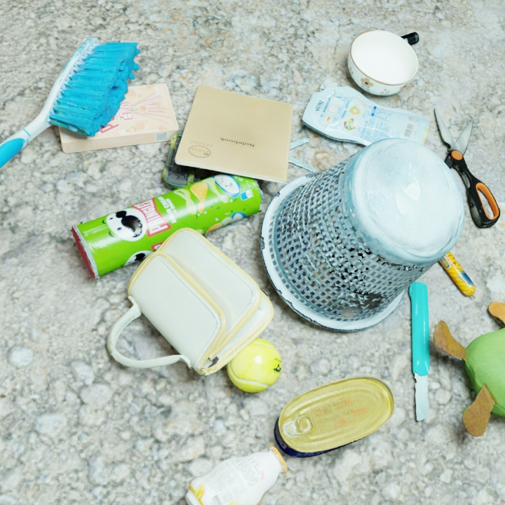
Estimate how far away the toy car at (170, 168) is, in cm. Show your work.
Opposite edges: (174, 132), (189, 184)
Real size ≈ 7.4 cm
Apparent size = √((189 − 174)² + (184 − 132)²) = 54 px
Focal length ≈ 640 px
Distance = focal length × real size ÷ apparent size = 640 × 7.4 ÷ 54 = 87.7 cm
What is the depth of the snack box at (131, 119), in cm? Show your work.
Opposite edges: (58, 129), (174, 114)
Real size ≈ 16.5 cm
Apparent size = √((174 − 58)² + (129 − 114)²) = 117 px
Distance = focal length × real size ÷ apparent size = 640 × 16.5 ÷ 117 = 90.3 cm
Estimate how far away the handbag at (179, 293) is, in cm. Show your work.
Opposite edges: (122, 365), (230, 258)
Real size ≈ 17.8 cm
Apparent size = √((230 − 122)² + (365 − 258)²) = 152 px
Distance = focal length × real size ÷ apparent size = 640 × 17.8 ÷ 152 = 74.9 cm
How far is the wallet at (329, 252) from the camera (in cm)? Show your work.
Opposite edges: (278, 253), (371, 253)
Real size ≈ 12.9 cm
Apparent size = 371 − 278 = 93 px
Distance = focal length × real size ÷ apparent size = 640 × 12.9 ÷ 93 = 88.8 cm
